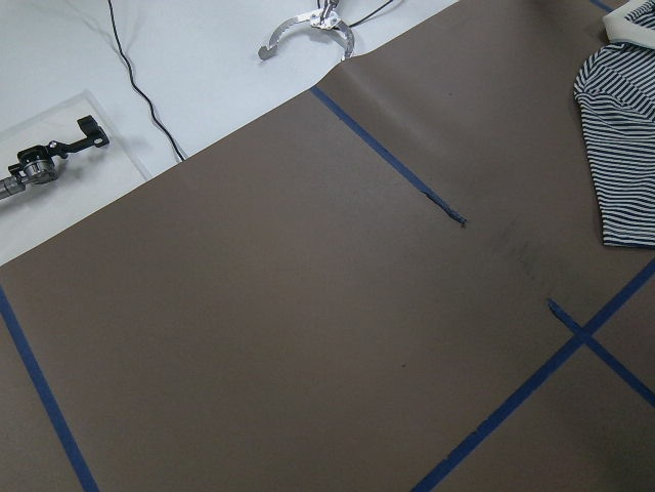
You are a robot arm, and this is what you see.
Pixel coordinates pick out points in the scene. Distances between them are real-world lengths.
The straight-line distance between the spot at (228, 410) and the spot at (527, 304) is 11 in.
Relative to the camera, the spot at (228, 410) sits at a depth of 16 in.
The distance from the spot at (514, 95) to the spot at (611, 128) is 4 in.
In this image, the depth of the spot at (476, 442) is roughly 15 in.
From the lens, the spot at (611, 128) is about 21 in away.
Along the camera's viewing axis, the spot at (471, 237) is 19 in out.
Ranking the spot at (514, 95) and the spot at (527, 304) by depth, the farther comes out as the spot at (514, 95).
